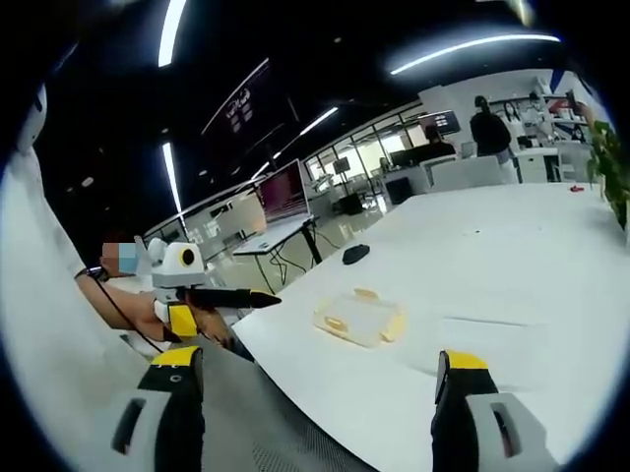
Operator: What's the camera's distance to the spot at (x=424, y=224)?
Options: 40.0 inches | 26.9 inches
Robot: 26.9 inches
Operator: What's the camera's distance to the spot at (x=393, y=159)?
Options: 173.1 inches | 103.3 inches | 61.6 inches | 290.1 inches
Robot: 173.1 inches
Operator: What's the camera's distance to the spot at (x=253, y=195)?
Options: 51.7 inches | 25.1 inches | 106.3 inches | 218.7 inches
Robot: 218.7 inches
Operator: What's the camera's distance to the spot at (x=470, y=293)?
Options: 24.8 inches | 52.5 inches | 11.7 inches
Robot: 11.7 inches
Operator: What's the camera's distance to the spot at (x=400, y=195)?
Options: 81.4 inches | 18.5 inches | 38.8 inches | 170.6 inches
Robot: 170.6 inches
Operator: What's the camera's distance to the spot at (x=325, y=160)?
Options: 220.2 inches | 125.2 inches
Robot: 220.2 inches
